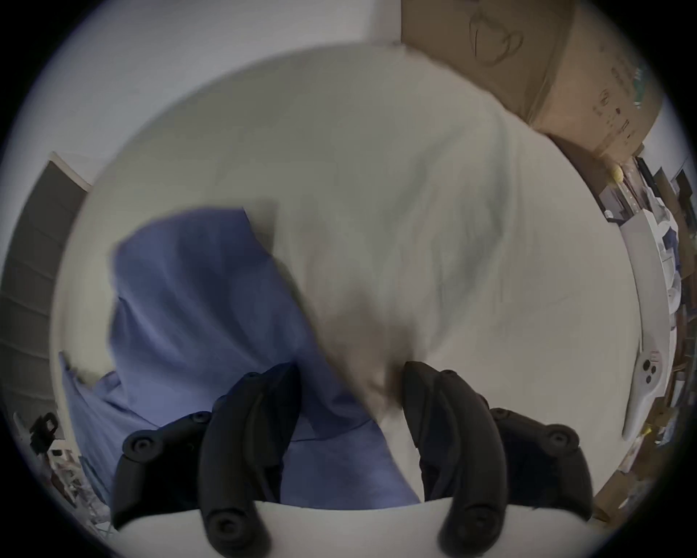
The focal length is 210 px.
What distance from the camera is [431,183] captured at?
11.0cm

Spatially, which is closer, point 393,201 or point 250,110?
point 393,201

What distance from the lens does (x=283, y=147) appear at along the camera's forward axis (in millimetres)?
127

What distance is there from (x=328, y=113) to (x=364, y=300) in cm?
15.7

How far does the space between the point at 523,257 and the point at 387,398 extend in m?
0.113

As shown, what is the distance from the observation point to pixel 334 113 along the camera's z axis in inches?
5.39

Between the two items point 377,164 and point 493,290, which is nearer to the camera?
point 493,290

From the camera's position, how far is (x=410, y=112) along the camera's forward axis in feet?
0.442

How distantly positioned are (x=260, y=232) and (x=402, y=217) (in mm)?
78

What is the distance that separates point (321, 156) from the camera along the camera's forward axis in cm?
12.1

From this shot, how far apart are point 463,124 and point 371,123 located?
0.283ft

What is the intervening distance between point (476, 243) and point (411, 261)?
0.042m

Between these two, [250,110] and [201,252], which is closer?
[201,252]

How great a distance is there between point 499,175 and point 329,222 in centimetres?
13.0

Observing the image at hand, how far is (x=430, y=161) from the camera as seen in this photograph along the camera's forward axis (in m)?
0.116

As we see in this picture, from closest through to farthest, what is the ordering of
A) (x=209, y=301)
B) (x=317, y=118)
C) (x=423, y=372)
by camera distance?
1. (x=423, y=372)
2. (x=209, y=301)
3. (x=317, y=118)

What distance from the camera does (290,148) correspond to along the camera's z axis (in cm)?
12.6

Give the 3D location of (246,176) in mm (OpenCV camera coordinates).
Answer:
(-70, -71, 121)

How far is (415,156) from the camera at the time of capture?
0.118 meters

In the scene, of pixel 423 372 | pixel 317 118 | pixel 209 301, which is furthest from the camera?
pixel 317 118

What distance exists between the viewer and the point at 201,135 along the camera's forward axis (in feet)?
0.491

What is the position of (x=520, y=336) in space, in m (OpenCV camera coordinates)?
(0.094, 0.031, 0.084)

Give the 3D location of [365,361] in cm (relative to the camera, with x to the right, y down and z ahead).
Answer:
(0.8, 3.7, 8.8)
